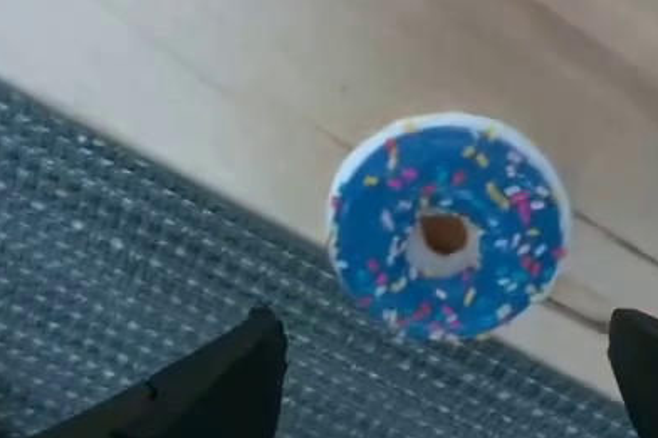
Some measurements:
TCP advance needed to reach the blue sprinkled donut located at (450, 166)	5 millimetres
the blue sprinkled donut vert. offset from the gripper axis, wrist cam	up: 33 millimetres
